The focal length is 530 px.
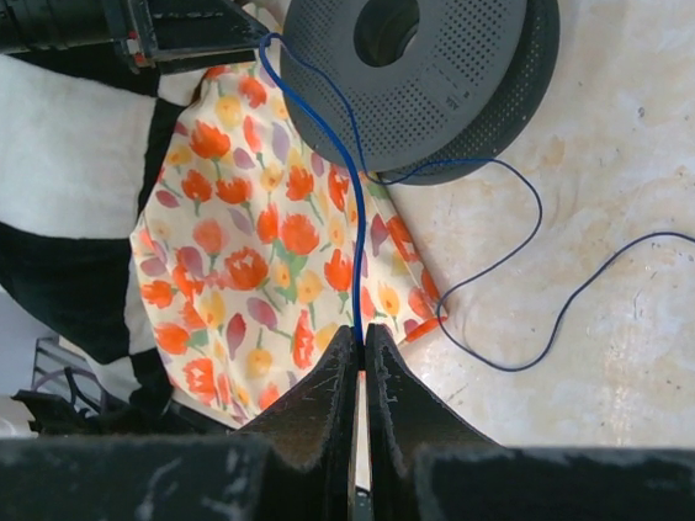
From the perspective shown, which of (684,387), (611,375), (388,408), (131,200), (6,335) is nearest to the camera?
(388,408)

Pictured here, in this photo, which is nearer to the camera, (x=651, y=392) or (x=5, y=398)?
(x=651, y=392)

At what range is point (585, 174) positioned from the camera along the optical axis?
0.337 meters

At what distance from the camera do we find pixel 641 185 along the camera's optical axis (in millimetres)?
316

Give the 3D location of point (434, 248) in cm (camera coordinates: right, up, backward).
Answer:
(6.7, 0.9, -40.5)

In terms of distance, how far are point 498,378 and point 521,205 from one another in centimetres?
12.3

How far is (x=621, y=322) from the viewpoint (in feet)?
1.050

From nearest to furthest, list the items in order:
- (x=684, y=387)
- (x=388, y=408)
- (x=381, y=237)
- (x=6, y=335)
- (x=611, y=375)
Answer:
(x=388, y=408) < (x=684, y=387) < (x=611, y=375) < (x=381, y=237) < (x=6, y=335)

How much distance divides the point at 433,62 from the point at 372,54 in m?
0.072

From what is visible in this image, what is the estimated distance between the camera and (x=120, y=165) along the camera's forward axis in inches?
20.51

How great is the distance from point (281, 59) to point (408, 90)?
0.128 metres

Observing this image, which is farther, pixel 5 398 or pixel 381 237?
pixel 5 398

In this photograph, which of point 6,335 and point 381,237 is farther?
point 6,335

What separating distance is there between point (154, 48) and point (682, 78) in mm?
323

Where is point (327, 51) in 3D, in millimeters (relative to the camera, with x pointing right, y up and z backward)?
(-14, 154, -393)

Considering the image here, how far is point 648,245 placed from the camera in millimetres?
312

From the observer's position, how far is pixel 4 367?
0.791 metres

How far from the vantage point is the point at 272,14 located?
528mm

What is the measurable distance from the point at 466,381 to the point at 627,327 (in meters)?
0.118

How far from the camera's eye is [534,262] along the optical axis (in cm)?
35.6

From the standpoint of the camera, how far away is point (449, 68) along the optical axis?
0.328m

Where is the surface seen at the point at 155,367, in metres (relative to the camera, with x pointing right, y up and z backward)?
(-0.211, -0.118, -0.601)

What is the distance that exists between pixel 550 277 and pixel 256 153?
0.302 m
